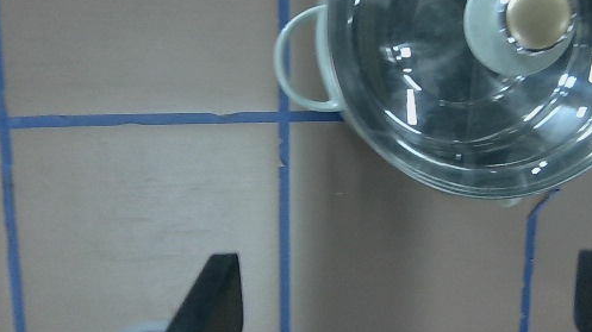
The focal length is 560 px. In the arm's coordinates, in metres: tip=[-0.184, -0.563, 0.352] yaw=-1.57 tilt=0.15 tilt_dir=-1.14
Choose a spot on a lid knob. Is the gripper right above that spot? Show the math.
Lid knob: pixel (538, 16)
Going straight down, the gripper lands at: (336, 121)
Error right in the image ≈ 0.103 m
Error up in the image ≈ 0.079 m
Image right, in the arm's axes = (cos(yaw), sin(yaw)) = (cos(-1.57), sin(-1.57)) = (0.001, -1.000)
Image up, in the arm's axes = (-sin(yaw), cos(yaw)) = (1.000, 0.001)
Move = error right · image right + error up · image up = 0.103 · (0.001, -1.000) + 0.079 · (1.000, 0.001) = (0.079, -0.103) m
Target = tip + move = (-0.184, -0.563) + (0.079, -0.103) = (-0.105, -0.666) m
Length of the move = √(0.079² + (-0.103)²) = 0.130 m
Lined up (within 0.02 m)? 0.130 ≥ 0.02, so no
